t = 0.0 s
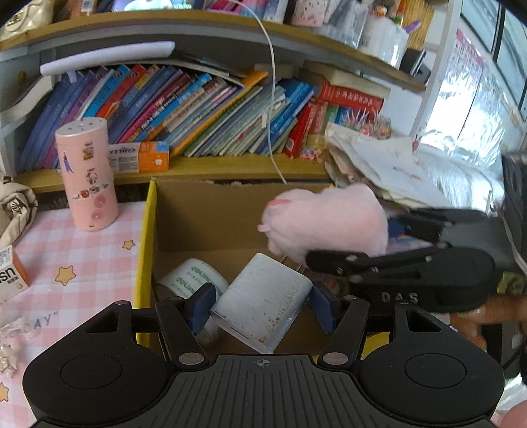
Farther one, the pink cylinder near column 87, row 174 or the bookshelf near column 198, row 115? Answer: The bookshelf.
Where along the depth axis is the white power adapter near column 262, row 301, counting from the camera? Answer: Approx. 0.129 m.
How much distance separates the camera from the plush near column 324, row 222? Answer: Approx. 0.179 m.
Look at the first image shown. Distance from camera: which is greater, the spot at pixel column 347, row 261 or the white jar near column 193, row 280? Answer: The white jar near column 193, row 280.
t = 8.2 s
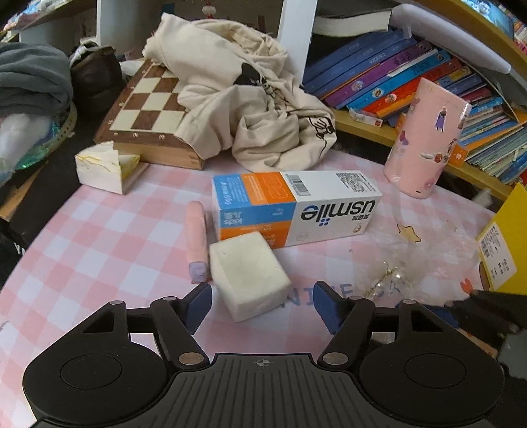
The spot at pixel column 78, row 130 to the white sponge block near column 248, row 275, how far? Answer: Approx. 0.311 m.
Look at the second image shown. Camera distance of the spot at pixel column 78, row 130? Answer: Approx. 0.248 m.
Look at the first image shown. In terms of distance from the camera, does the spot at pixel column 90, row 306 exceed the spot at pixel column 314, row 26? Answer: No.
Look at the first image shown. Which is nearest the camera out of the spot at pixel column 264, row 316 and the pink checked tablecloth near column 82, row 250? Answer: The spot at pixel column 264, row 316.
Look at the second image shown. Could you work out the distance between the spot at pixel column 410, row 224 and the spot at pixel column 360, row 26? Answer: Approx. 0.296 m.
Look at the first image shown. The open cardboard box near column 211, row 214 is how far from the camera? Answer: Approx. 0.309 m.
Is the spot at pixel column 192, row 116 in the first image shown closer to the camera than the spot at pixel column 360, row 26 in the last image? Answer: No.
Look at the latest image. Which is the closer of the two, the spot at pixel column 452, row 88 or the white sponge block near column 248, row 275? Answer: The white sponge block near column 248, row 275.
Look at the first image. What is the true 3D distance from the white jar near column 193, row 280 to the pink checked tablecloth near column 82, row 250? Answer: Approx. 0.224 m.
